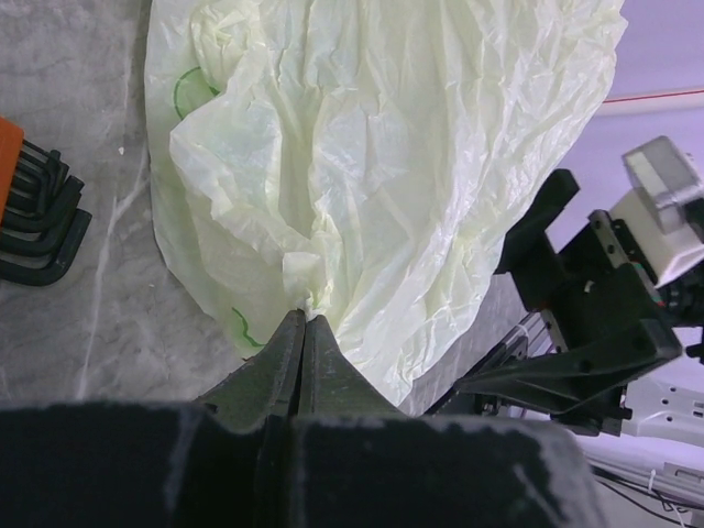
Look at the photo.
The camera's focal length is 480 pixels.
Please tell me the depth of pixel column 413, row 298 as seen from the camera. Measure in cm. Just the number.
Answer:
18.5
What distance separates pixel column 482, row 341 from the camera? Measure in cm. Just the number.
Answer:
58.7
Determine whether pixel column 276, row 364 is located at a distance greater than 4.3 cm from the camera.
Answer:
Yep.
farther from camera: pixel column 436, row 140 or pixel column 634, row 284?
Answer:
pixel column 634, row 284
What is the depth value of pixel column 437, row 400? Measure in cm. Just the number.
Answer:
49.0
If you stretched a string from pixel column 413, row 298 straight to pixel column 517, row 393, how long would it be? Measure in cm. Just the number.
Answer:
17.7
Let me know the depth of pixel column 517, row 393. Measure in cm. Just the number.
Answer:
32.0
